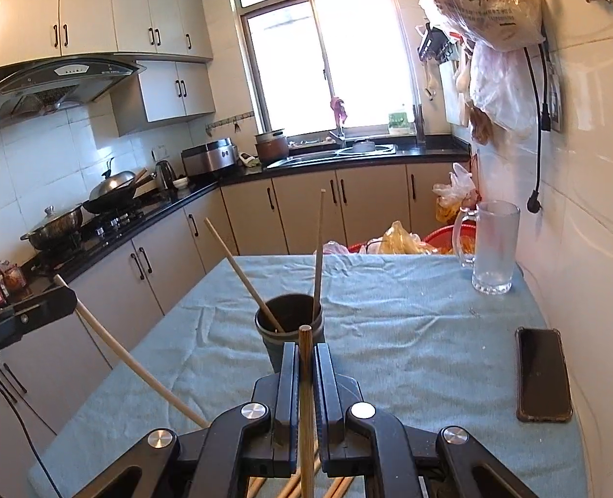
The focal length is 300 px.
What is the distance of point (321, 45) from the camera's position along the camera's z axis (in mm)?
1764

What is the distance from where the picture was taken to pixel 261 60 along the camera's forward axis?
1949 millimetres

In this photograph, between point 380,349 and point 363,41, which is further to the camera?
point 363,41

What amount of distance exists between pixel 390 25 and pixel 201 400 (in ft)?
7.39

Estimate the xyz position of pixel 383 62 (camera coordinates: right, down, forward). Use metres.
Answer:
(0.523, -1.289, 1.717)

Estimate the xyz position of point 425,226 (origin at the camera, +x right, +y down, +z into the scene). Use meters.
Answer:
(0.629, -0.129, 1.498)

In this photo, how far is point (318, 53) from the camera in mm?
1825

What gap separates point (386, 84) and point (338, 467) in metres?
2.17

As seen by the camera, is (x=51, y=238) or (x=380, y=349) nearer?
(x=380, y=349)

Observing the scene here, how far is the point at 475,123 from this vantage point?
0.89 metres

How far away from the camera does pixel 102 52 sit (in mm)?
983

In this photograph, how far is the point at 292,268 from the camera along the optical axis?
0.67 m

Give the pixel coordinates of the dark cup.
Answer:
(288, 331)

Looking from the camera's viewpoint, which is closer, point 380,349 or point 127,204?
point 380,349

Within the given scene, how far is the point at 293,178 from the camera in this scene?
5.273 ft

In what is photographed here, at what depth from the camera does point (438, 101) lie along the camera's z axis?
159.3 centimetres

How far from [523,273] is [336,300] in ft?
1.92

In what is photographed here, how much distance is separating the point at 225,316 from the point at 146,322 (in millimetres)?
882
